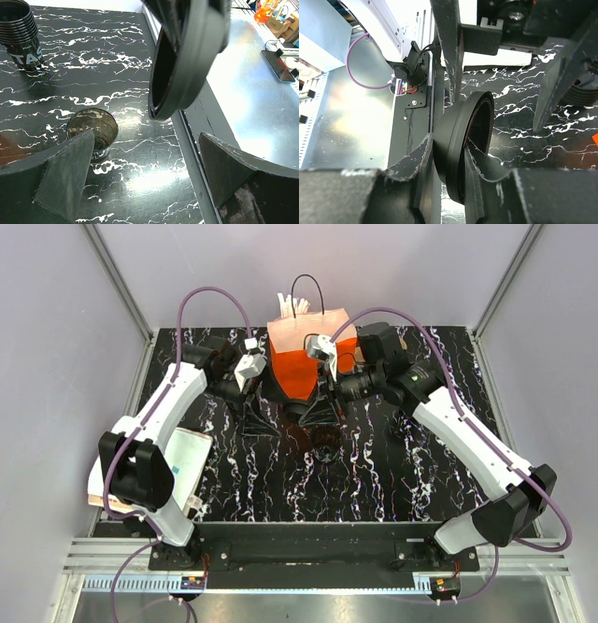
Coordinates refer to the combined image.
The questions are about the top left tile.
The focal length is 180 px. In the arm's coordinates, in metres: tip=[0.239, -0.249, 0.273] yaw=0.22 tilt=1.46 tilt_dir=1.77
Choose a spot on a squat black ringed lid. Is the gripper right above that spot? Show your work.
Squat black ringed lid: at (187, 60)
Spot straight below the gripper: (147, 137)
Offset right in the image ≈ 0.006 m
Offset up in the image ≈ 0.004 m
Image right, in the arm's axes = (cos(yaw), sin(yaw)) = (cos(0.22), sin(0.22)) = (0.976, 0.218)
Image up, in the arm's axes = (-sin(yaw), cos(yaw)) = (-0.218, 0.976)
Move = offset right × image right + offset up × image up = 0.006 × (0.976, 0.218) + 0.004 × (-0.218, 0.976) = (0.005, 0.005) m
Goal = tip + move = (0.239, -0.249) + (0.005, 0.005) = (0.244, -0.244) m
Distance to move = √(0.005² + 0.005²) = 0.007 m
Lined up (within 0.02 m)? 0.007 < 0.02, so yes
